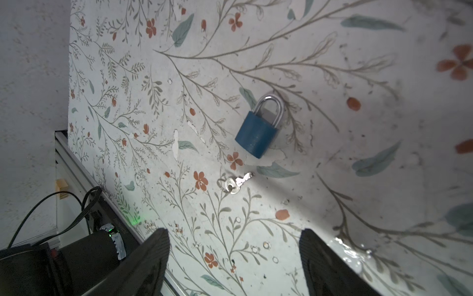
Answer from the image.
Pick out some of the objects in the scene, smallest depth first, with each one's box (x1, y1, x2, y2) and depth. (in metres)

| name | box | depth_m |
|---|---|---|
| blue padlock | [235, 94, 284, 159] | 0.119 |
| silver key | [225, 172, 254, 194] | 0.146 |

